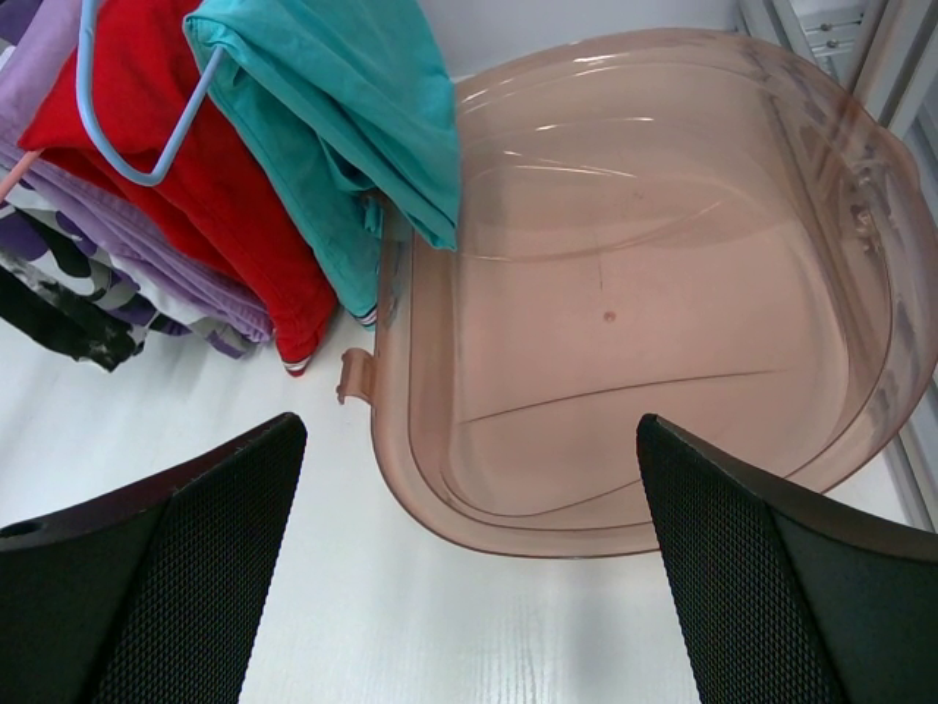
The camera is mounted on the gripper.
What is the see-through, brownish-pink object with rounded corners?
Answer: It looks like an empty plastic tub or bin.
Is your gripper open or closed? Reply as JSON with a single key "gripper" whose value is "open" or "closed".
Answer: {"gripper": "open"}
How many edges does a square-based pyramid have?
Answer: Eight edges
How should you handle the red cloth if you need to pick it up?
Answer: Pinch a loose fold of it and lift slowly, so it doesn't drag the neighbouring fabrics along.
From fingertips to the translucent brown tub at (644, 294), what's the distance? Report lengths in cm.
Answer: The fingertips are 37 cm from the translucent brown tub at (644, 294).
